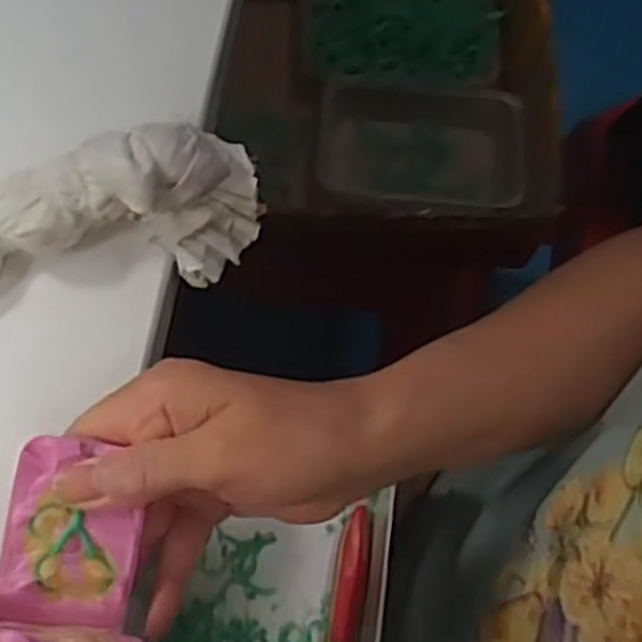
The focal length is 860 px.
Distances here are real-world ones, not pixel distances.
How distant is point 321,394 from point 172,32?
1.832 ft

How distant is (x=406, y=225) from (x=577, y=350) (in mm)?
293

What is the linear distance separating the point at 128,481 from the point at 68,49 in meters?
0.57

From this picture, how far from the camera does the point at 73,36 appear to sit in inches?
29.18

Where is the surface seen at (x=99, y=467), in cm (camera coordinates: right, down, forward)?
(-7.5, 4.9, 29.0)

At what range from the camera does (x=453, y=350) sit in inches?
13.28

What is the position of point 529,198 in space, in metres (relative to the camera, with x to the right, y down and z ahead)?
(0.157, -0.093, 0.663)

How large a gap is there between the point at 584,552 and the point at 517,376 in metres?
0.08

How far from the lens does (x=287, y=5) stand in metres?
0.74

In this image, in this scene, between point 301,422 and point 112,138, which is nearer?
point 301,422

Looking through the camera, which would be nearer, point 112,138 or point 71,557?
point 71,557

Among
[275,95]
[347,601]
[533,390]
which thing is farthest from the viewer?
[275,95]

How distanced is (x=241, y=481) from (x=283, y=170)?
461mm

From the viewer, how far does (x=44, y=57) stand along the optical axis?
0.74m

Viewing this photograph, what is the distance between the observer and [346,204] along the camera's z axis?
2.091ft

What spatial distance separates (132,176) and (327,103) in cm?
40.2

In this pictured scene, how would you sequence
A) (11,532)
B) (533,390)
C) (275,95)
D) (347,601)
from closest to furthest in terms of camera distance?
(11,532) < (533,390) < (347,601) < (275,95)

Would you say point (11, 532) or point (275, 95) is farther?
point (275, 95)

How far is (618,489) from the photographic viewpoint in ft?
0.91

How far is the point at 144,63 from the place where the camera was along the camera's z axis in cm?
78.0

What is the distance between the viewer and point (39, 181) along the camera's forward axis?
1.195 feet

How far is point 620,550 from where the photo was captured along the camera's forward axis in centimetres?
27.2

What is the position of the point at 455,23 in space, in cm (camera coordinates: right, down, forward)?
(11.3, -25.2, 73.6)
